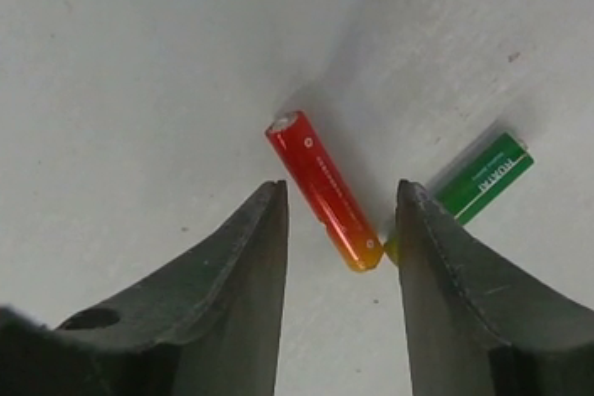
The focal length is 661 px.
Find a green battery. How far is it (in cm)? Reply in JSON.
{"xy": [483, 180], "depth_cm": 16.1}
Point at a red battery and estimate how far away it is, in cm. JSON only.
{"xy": [323, 189], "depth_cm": 15.7}
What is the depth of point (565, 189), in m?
0.172
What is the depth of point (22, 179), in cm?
15.6
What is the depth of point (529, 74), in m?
0.161
